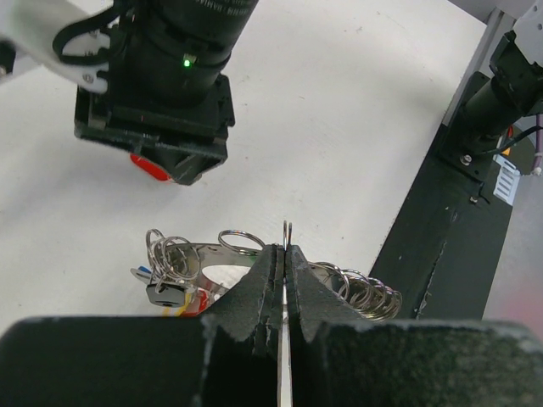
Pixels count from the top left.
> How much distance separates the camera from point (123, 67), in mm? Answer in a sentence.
From the viewpoint of this photo, point (123, 67) is 228 mm away.
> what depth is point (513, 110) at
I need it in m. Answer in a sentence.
Measured from the camera, point (513, 110) is 0.43 m away.
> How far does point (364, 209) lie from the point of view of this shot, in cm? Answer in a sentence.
Looking through the camera, point (364, 209) is about 41 cm away.
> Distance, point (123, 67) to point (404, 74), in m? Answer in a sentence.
The segment joining point (123, 67) and point (404, 74) has a length of 0.42 m.
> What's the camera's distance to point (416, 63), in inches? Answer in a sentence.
Measured from the camera, point (416, 63) is 21 in away.
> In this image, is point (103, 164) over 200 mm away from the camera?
Yes
